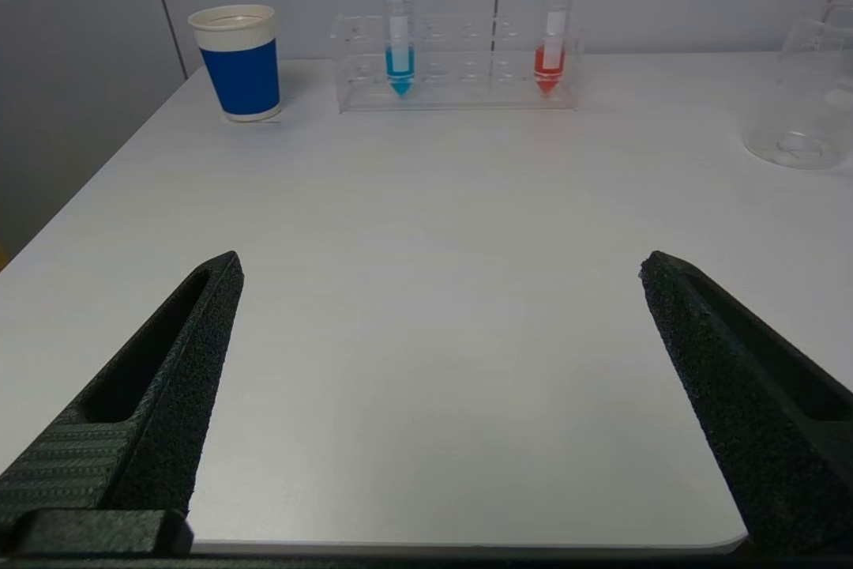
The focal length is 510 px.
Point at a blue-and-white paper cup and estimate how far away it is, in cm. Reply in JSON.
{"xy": [234, 28], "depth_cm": 44.3}
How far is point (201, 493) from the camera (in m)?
0.219
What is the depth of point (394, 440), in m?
0.235
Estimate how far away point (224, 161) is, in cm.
44.8
